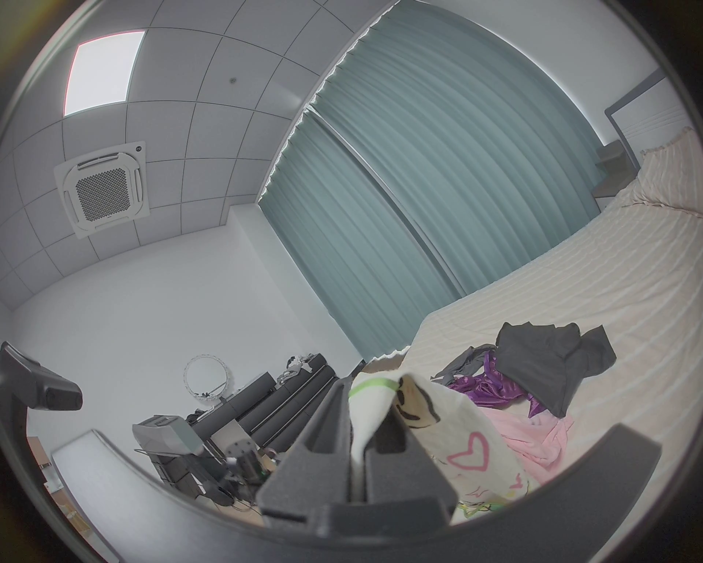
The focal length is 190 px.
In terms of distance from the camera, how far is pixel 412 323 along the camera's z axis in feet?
6.257

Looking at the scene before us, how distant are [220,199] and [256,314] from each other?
5.332 ft

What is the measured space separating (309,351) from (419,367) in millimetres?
1771

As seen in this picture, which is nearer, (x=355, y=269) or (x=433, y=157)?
(x=433, y=157)

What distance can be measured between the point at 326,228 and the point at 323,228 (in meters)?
0.047

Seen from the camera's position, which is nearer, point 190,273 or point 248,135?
point 248,135

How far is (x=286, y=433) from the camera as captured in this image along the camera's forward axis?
57.94 inches

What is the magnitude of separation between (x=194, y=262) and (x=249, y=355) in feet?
4.691

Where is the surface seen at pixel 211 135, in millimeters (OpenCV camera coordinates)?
(-1364, -1424, 1282)

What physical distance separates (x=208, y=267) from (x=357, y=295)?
6.577ft

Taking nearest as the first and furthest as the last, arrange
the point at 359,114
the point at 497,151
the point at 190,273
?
1. the point at 497,151
2. the point at 359,114
3. the point at 190,273

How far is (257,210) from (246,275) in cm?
102.7

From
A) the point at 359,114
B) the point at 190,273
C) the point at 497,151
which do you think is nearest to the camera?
the point at 497,151

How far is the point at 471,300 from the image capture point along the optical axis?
1.110 meters

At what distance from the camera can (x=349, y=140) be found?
1.555 metres

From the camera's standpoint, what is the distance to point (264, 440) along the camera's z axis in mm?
1325

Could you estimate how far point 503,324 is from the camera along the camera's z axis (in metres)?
0.532

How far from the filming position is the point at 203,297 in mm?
1940

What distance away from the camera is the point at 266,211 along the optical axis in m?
2.624

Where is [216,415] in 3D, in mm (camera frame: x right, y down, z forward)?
(-1188, 1184, 1228)

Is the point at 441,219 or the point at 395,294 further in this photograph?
the point at 395,294

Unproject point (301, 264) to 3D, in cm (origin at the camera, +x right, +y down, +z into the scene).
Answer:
(-68.6, -22.9, 254.2)

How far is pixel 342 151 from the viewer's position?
64.95 inches
